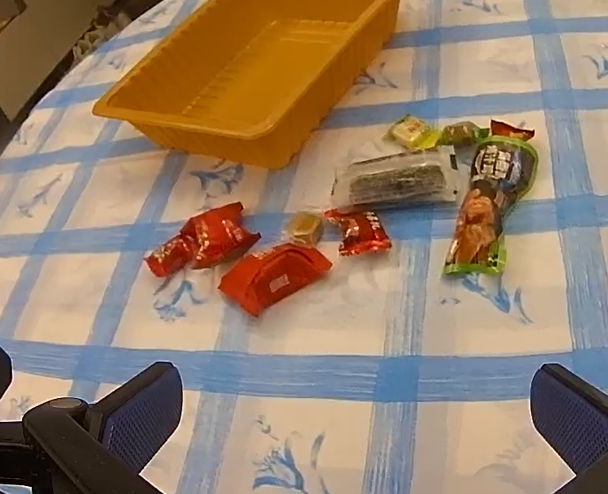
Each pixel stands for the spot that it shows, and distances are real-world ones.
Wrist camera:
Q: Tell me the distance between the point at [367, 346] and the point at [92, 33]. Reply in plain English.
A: The direct distance between the point at [367, 346] and the point at [92, 33] works out to 2.613m.
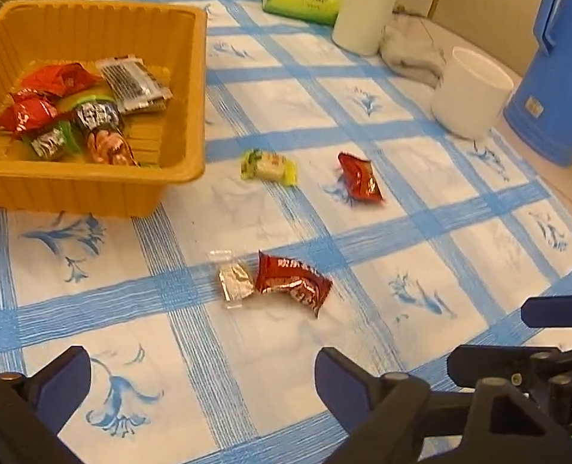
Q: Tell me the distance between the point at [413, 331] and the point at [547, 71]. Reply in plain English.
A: The direct distance between the point at [413, 331] and the point at [547, 71] works out to 0.442m.
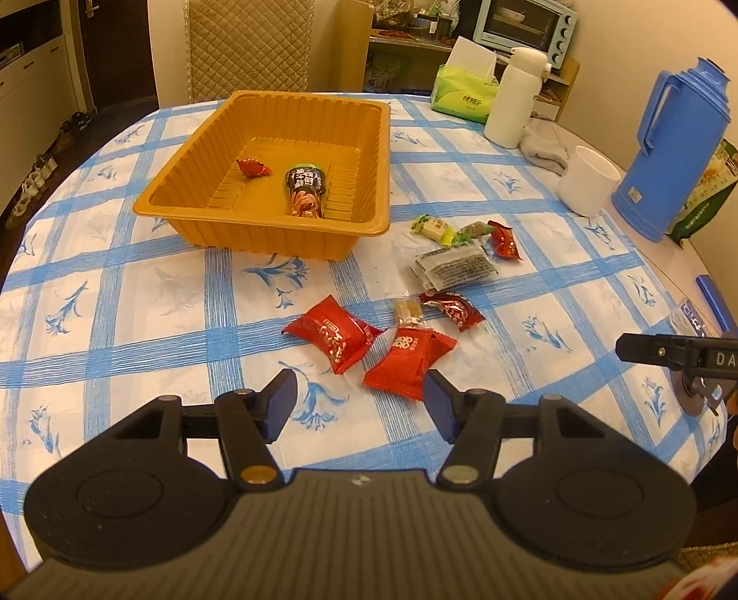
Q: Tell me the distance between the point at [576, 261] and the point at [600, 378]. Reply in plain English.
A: The direct distance between the point at [576, 261] and the point at [600, 378] works out to 0.159m.
